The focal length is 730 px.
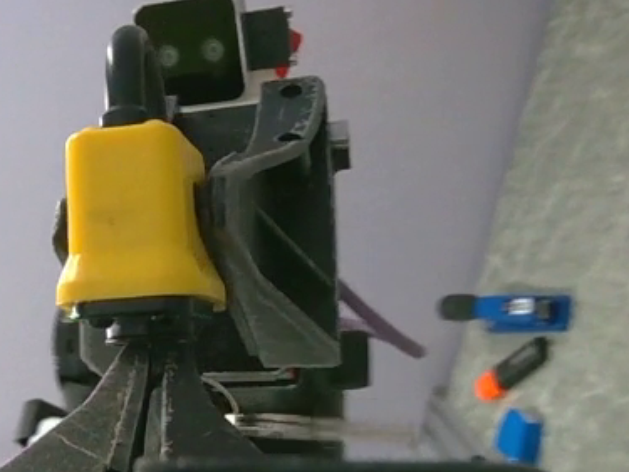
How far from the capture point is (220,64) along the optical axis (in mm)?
283

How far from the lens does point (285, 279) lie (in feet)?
0.681

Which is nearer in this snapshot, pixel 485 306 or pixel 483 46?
pixel 485 306

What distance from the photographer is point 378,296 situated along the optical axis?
881 mm

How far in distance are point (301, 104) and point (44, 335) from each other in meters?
0.700

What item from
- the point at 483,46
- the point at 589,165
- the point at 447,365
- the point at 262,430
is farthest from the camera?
the point at 447,365

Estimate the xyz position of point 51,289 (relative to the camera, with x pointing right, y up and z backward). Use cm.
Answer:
(-31.4, -6.4, -83.2)

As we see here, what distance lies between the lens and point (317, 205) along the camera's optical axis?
0.756 feet

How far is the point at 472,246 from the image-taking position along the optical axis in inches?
34.83

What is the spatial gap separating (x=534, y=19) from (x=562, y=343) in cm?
36.9

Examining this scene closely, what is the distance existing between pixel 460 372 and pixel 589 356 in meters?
0.237

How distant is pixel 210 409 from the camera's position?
9.8 cm

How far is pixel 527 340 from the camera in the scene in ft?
2.443

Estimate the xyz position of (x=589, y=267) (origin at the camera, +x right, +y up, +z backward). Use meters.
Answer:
(0.232, -0.028, -0.672)

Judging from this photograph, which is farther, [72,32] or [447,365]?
[447,365]

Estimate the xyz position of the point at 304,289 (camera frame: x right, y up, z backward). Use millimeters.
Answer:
(-4, -16, -214)

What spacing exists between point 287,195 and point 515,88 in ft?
2.270

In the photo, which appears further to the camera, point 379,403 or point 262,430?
point 379,403

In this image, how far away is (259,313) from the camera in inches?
6.93

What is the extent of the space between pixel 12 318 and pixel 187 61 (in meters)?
0.655

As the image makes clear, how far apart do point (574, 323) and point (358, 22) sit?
0.385m

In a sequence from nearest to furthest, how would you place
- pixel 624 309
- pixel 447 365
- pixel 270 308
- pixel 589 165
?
pixel 270 308, pixel 624 309, pixel 589 165, pixel 447 365

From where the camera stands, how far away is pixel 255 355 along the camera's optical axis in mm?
196
